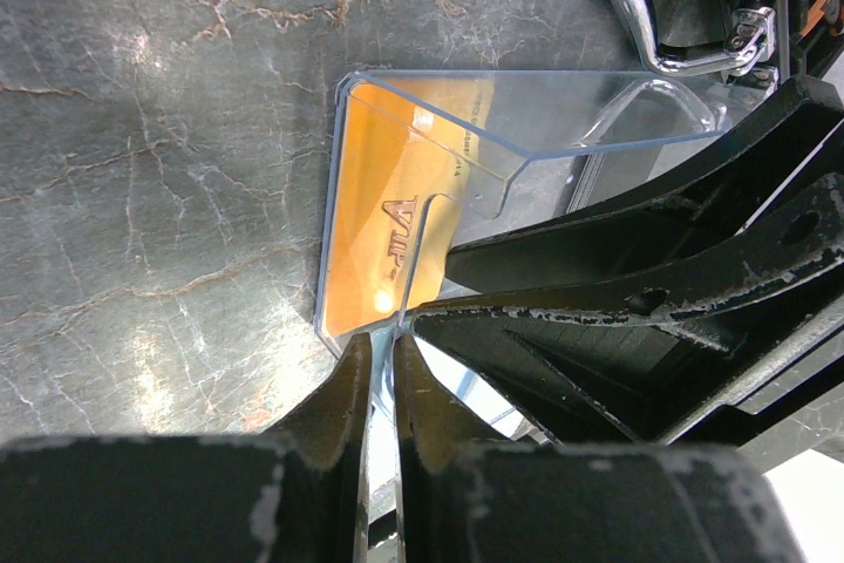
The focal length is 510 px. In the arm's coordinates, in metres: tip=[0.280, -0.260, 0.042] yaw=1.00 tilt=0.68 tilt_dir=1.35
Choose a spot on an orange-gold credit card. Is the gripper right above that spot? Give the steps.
Orange-gold credit card: pixel (401, 167)
Going straight down, the gripper lands at: (319, 285)
Gap right in the picture ≈ 0.032 m
Gap up in the picture ≈ 0.036 m
Picture right, in the arm's axes = (cos(yaw), sin(yaw)) = (cos(1.00), sin(1.00)) = (0.540, 0.841)
Picture up, in the arm's axes = (-sin(yaw), cos(yaw)) = (-0.841, 0.540)
Move = gap right × picture right + gap up × picture up = 0.032 × (0.540, 0.841) + 0.036 × (-0.841, 0.540) = (-0.013, 0.046) m
New position = tip + move = (0.280, -0.260) + (-0.013, 0.046) = (0.267, -0.214) m
Length of the move = √((-0.013)² + 0.046²) = 0.048 m
Lined up (within 0.02 m)? 0.048 ≥ 0.02, so no
